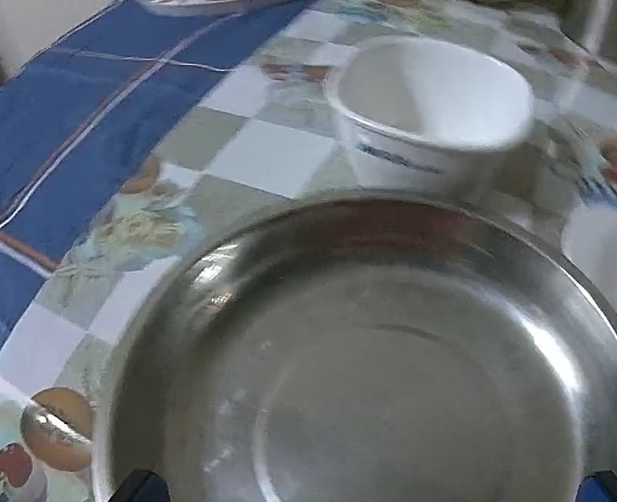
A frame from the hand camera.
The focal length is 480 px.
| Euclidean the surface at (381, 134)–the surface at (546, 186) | 13.3 centimeters. |
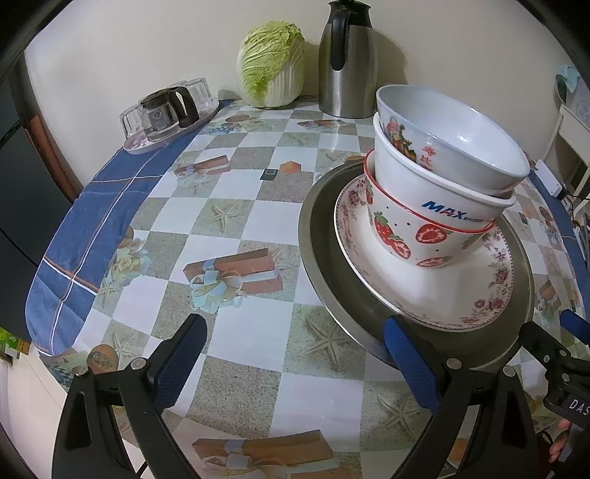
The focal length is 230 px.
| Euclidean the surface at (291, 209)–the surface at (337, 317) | 16.5 centimeters. |
